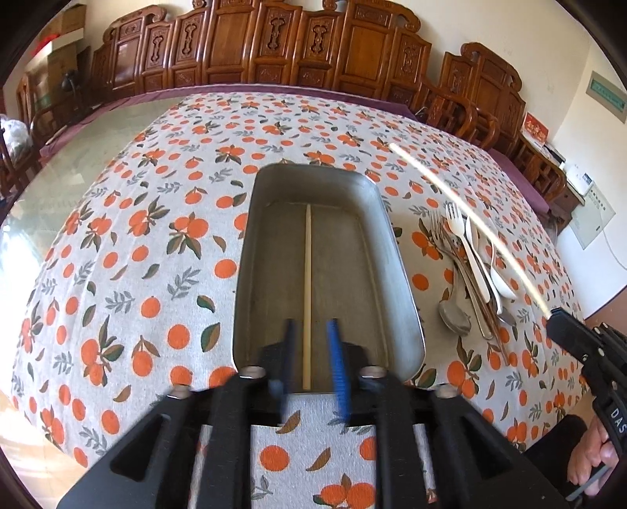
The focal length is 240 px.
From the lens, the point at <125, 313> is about 16.6 centimeters away.
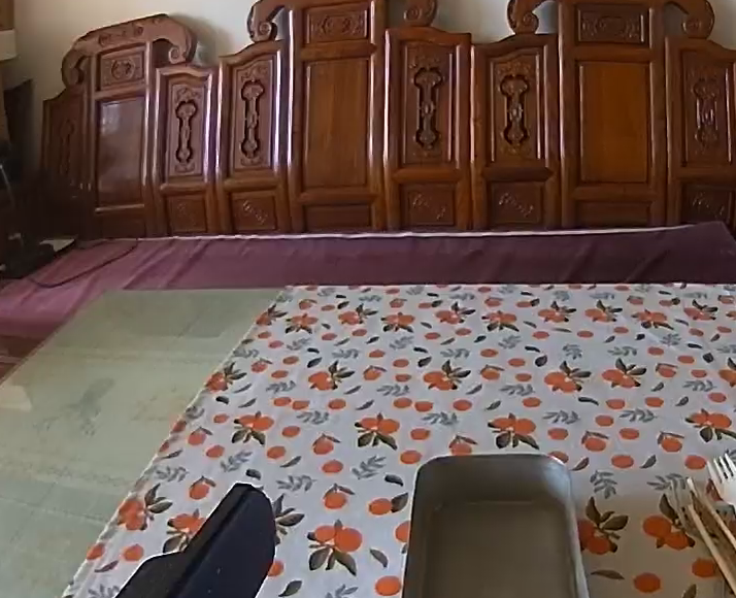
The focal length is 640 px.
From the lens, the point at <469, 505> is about 51.7 centimeters away.
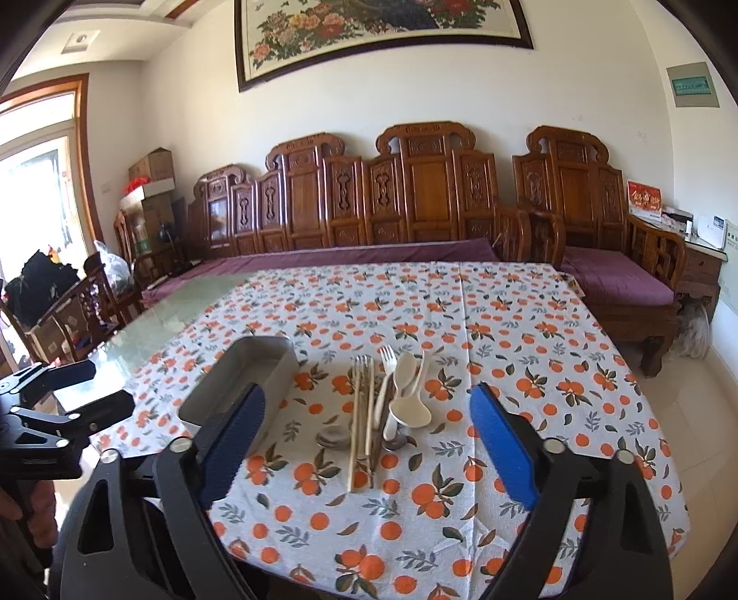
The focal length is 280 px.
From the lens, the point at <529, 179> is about 115.4 centimeters away.
